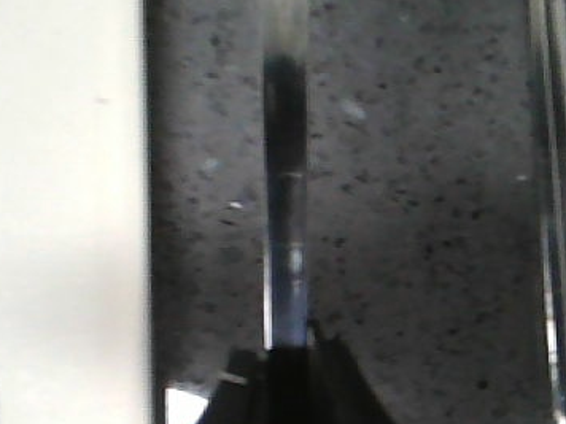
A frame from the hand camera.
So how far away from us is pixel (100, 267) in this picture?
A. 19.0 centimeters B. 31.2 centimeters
A
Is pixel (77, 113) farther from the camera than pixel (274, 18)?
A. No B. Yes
B
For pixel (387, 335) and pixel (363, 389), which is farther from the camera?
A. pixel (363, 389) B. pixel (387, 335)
B
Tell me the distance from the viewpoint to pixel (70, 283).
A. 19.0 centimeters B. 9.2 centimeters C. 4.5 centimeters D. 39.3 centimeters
A
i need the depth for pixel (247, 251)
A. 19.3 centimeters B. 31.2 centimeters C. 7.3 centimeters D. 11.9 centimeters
A
